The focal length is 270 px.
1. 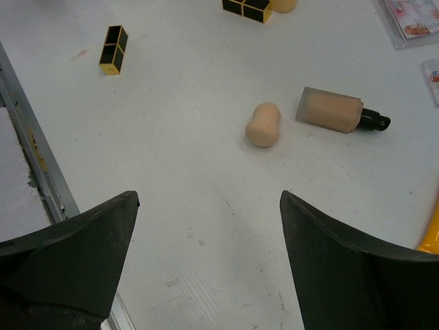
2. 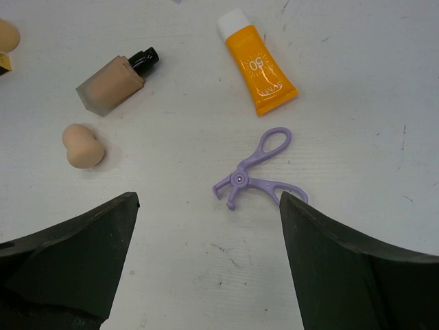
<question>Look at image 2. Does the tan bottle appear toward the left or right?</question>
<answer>Left.</answer>
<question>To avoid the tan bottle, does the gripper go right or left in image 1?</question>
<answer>Left.</answer>
